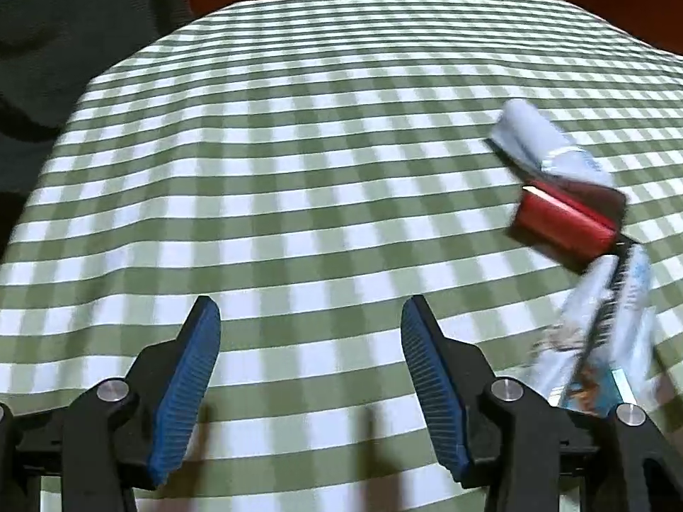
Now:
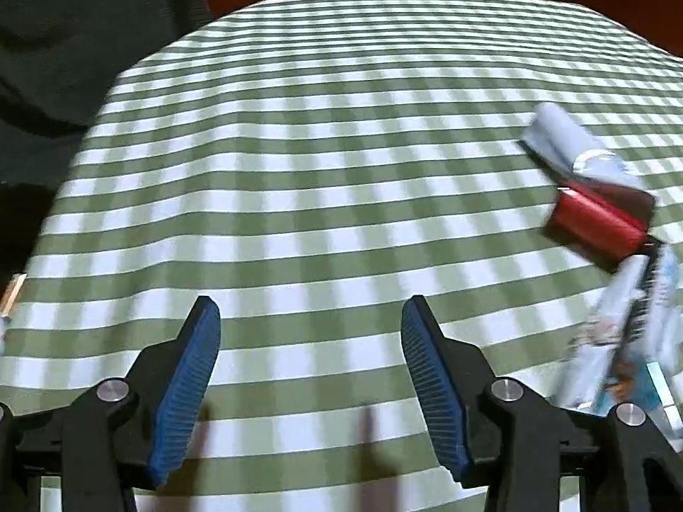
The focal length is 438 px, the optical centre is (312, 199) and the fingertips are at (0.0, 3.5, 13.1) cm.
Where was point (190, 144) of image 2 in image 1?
[153, 150]
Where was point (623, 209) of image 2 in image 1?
[592, 208]
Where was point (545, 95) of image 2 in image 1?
[516, 92]
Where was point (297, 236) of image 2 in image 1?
[254, 241]
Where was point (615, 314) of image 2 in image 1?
[581, 316]
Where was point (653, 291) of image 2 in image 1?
[621, 293]
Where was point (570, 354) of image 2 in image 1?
[532, 360]
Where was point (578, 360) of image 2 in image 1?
[539, 366]
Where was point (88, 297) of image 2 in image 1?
[51, 303]
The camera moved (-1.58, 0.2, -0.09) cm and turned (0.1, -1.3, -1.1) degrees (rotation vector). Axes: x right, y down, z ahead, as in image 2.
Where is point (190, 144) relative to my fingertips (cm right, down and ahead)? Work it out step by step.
Match in image 1: (153, 150)
Lens distortion: too large to triangulate
Depth ≈ 25.0 cm
Right of the camera ≈ -7.3 cm
Down from the camera ≈ -3.2 cm
Offset = (right, down, depth) − fingertips = (-7.3, -3.2, 25.0) − (0.0, 3.5, 13.1) = (-7.3, -6.7, 11.9) cm
Between the fingers? no
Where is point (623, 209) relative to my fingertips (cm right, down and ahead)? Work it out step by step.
Match in image 1: (592, 208)
Lens distortion: too large to triangulate
Depth ≈ 17.9 cm
Right of the camera ≈ 15.5 cm
Down from the camera ≈ 0.5 cm
Offset = (right, down, depth) − fingertips = (15.5, 0.5, 17.9) − (0.0, 3.5, 13.1) = (15.5, -3.0, 4.8) cm
Between the fingers? no
